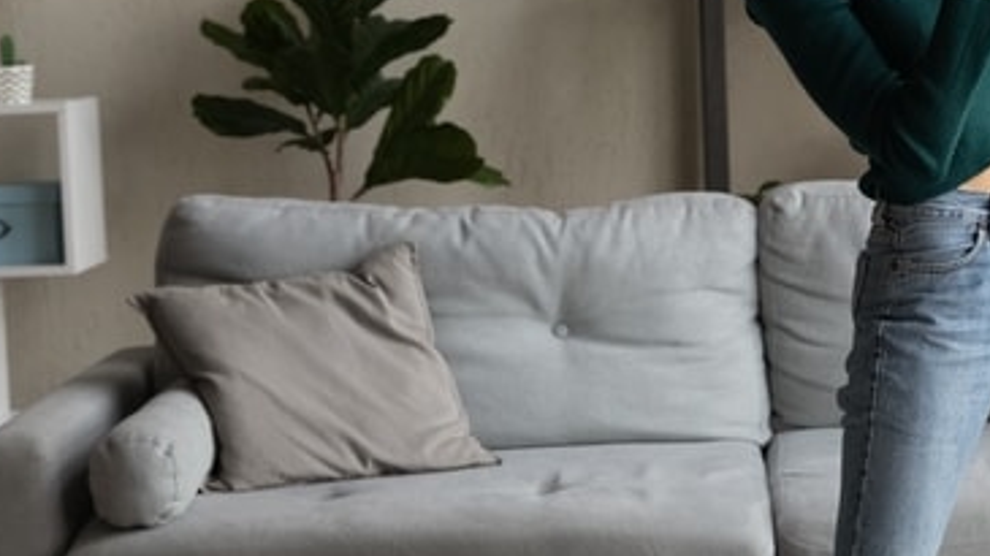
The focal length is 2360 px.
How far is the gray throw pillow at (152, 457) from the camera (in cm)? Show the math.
Endpoints: (154, 393), (154, 528)
Real size ≈ 17.1 cm
Apparent size = 528 - 393 = 135 px
Depth = focal length · real size / apparent size = 2360 · 17.1 / 135 = 298.9 cm
